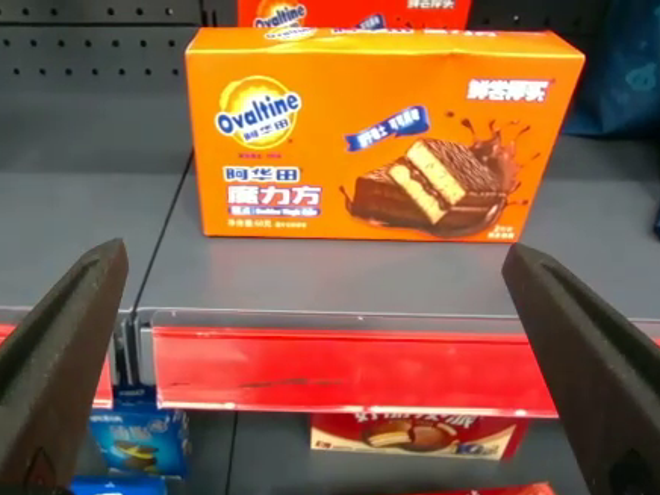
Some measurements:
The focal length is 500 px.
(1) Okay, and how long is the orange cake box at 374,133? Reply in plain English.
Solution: 17.6 cm, roughly.
